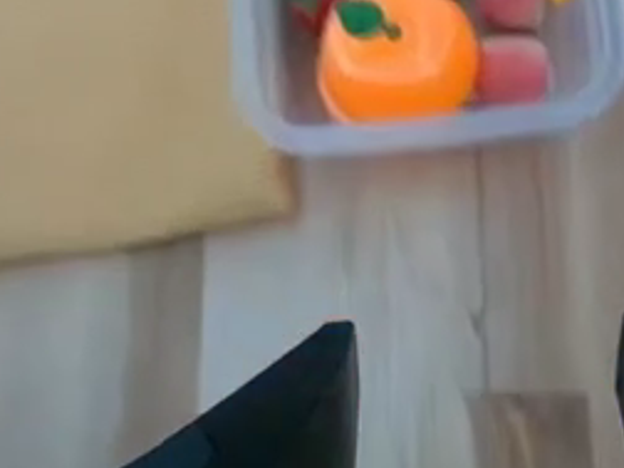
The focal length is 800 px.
Query: How far from the surface at [92, 211] is the surface at [82, 164]?
Result: 1.7cm
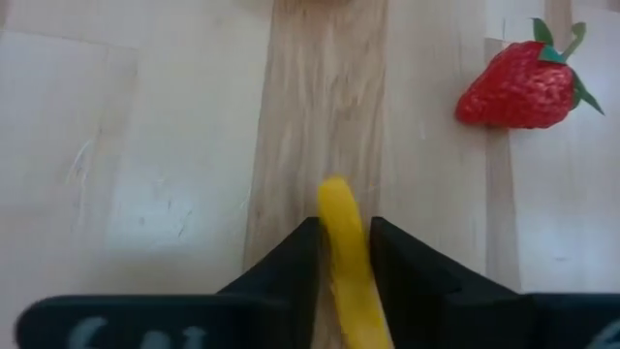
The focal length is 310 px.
Query: How far from the surface at [269, 286] is the surface at [274, 132]?
a: 5.7cm b: 1.9cm c: 3.3cm d: 1.1cm
Result: a
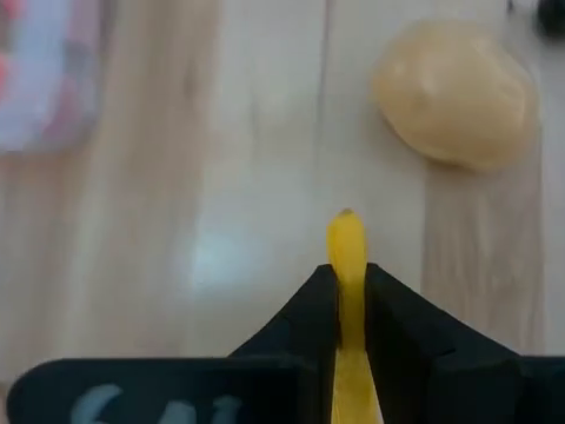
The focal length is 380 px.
Query: How far from the surface at [12, 170] is the surface at [177, 53]?
a: 3.8cm b: 8.1cm c: 1.8cm
Result: b
